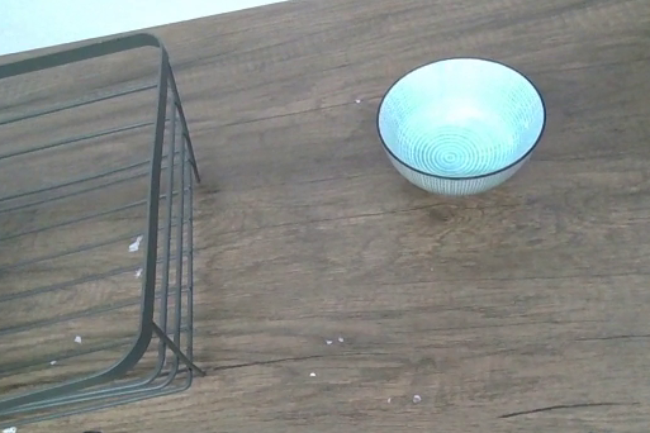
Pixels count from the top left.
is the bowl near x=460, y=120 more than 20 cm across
no
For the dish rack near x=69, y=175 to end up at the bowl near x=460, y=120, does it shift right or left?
right
